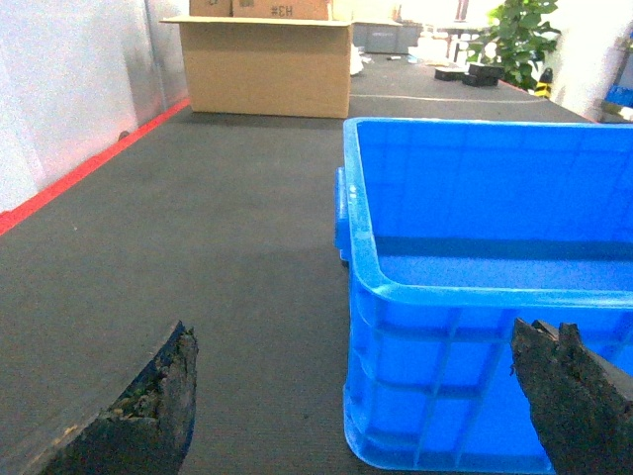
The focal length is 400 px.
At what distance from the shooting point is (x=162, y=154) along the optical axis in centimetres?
85.4

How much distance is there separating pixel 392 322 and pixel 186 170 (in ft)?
2.214

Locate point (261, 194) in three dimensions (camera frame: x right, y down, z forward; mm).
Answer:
(-112, -92, 698)

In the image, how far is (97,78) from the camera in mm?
869

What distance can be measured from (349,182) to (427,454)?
205 mm

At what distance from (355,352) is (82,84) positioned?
0.861 metres

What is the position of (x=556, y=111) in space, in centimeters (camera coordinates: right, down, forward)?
(75.7, -44.7, 130.7)

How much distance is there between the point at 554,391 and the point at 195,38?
1193 mm

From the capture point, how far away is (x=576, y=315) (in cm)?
19.7

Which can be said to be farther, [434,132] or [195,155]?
[195,155]

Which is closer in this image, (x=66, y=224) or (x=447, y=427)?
(x=447, y=427)

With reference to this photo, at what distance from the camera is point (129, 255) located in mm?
521

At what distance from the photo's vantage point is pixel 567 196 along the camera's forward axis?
1.648 feet

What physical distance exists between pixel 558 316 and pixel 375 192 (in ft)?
1.085

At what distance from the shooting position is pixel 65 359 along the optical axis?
0.370m

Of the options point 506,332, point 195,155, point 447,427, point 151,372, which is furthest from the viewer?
point 195,155

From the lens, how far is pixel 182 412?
87mm

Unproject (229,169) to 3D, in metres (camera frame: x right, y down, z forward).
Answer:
(-0.190, -0.154, 0.793)

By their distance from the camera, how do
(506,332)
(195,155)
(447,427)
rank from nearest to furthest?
(506,332)
(447,427)
(195,155)

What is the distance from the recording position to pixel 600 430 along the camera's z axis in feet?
0.249

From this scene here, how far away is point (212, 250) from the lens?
53.4 centimetres

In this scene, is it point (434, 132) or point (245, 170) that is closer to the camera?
point (434, 132)

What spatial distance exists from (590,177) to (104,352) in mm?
577
